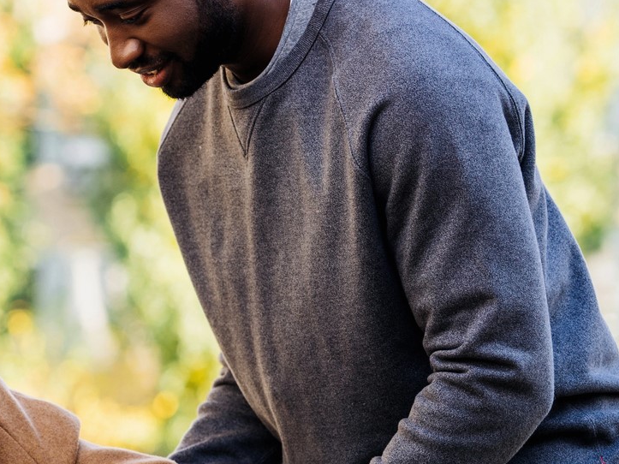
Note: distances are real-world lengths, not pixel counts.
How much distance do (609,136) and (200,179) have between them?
3793cm

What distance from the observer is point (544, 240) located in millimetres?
2793

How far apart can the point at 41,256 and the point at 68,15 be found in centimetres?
959

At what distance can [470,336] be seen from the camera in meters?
2.57

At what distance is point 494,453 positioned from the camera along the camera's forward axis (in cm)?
261

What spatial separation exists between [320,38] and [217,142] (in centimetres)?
26

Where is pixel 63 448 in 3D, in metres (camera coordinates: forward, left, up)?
(3.19, 0.41, -0.36)

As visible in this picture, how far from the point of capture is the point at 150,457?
3.15m

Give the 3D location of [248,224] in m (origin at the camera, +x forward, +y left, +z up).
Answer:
(2.88, 0.09, 0.01)

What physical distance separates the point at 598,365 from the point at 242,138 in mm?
613

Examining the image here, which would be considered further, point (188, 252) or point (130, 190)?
point (130, 190)

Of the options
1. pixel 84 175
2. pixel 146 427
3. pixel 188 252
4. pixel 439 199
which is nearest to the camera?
pixel 439 199

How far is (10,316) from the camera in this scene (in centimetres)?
3700

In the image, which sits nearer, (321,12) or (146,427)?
(321,12)

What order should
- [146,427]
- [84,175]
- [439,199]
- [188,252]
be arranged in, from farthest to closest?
[84,175]
[146,427]
[188,252]
[439,199]

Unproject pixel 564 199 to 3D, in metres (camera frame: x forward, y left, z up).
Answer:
(33.18, -4.30, 0.55)

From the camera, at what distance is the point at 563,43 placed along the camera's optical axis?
107 feet

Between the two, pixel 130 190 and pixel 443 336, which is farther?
pixel 130 190

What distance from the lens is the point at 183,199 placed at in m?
3.08

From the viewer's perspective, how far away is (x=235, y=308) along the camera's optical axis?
2972 mm

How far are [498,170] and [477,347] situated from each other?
0.78 ft

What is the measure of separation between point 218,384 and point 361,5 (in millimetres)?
807

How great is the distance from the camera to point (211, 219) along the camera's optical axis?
3.00 meters
